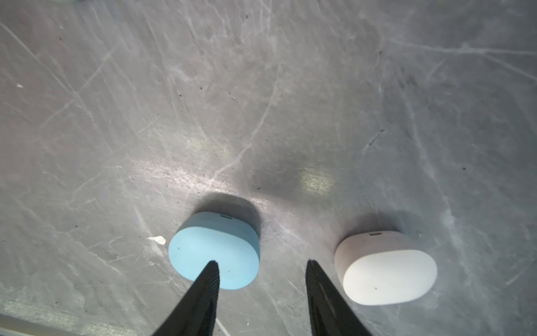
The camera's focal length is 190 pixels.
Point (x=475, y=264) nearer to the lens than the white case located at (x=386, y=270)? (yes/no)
No.

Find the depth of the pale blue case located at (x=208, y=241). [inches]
~4.6 inches.

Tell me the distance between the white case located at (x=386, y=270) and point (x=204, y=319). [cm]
~11.0 centimetres.

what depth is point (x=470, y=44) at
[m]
~0.107 metres.

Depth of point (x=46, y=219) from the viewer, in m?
~0.144 metres.

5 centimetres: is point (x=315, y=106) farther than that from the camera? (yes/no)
Yes.

